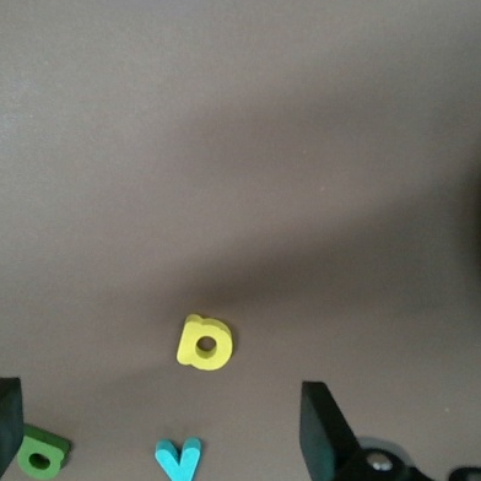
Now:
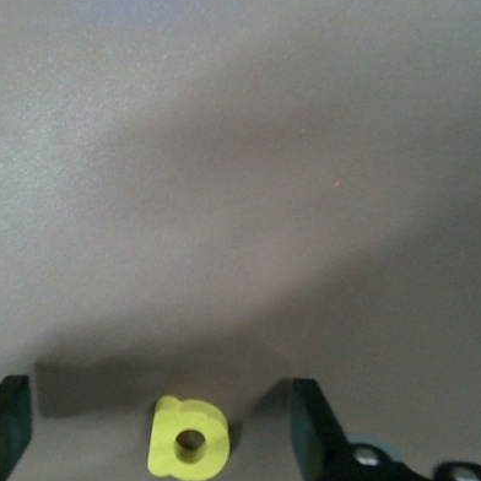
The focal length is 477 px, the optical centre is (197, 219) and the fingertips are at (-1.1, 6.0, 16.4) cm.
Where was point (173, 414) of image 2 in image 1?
[197, 326]
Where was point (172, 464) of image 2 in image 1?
[193, 357]
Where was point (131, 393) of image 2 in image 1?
[170, 309]
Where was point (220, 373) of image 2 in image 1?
[230, 301]
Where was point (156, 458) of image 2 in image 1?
[182, 352]
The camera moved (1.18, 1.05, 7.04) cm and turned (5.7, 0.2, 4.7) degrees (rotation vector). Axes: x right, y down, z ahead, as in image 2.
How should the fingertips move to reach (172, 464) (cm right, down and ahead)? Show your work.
Match in image 1: (193, 357)
Lens distortion: small
With the camera's turn undone = (193, 357) rotated by (-5.7, -0.2, -4.7) degrees = (205, 410)
Disparity in y = 410 - 464 = -54 px
Pixels from centre = 410 - 219 = 191 px
Depth = (focal length * move down - pixels from centre * move ahead) / disparity = (477 * 1.05 - 191 * 7.04) / (-54) = (500.85 - 1344.64) / (-54) = -843.79 / (-54) = 15.6 cm
Right of the camera = (x - centre x) * depth / focal length = (172 - 197) * 15.6 / 477 = -0.8 cm
Down from the camera = (y - centre y) * depth / focal length = (464 - 219) * 15.6 / 477 = 8.0 cm
Offset = (right, down, depth) - fingertips = (-0.8, 8.0, 15.6) - (-1.1, 6.0, 16.4) = (0.3, 2.0, -0.8) cm
If I closed now, would that point be between the fingertips? no
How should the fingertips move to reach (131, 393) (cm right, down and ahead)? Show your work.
Match in image 1: (170, 309)
Lens distortion: small
With the camera's turn undone = (170, 309) rotated by (-5.7, -0.2, -4.7) degrees = (177, 361)
Disparity in x = 177 - 131 = 46 px
Pixels from centre = 177 - 197 = -20 px
Depth = (focal length * move right - pixels from centre * move ahead) / disparity = (477 * 1.18 - (-20) * 7.04) / 46 = (562.86 - (-140.8)) / 46 = 703.66 / 46 = 15.3 cm
Right of the camera = (x - centre x) * depth / focal length = (131 - 197) * 15.3 / 477 = -2.1 cm
Down from the camera = (y - centre y) * depth / focal length = (393 - 219) * 15.3 / 477 = 5.6 cm
Offset = (right, down, depth) - fingertips = (-2.1, 5.6, 15.3) - (-1.1, 6.0, 16.4) = (-1.0, -0.4, -1.1) cm
If I closed now, would that point be between the fingertips? yes
